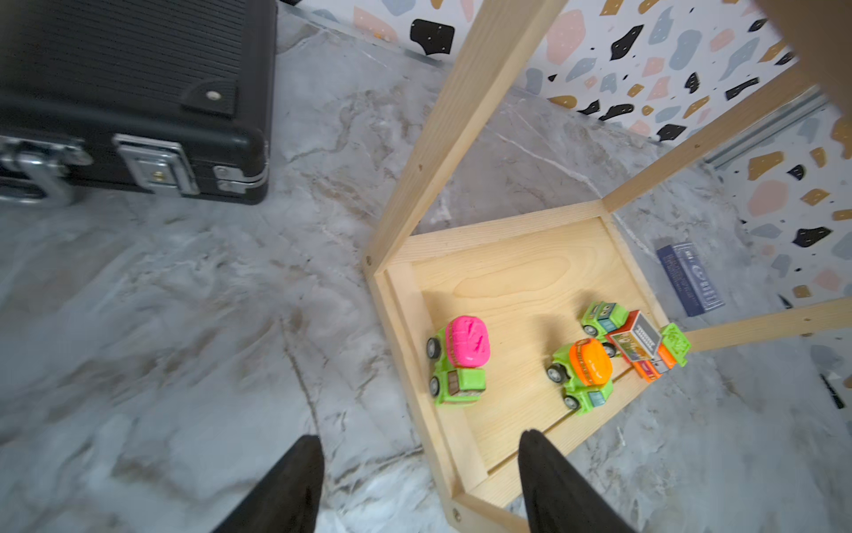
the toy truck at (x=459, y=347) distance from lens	178 millimeters
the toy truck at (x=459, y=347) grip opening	34 millimeters
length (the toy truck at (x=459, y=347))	51 millimeters
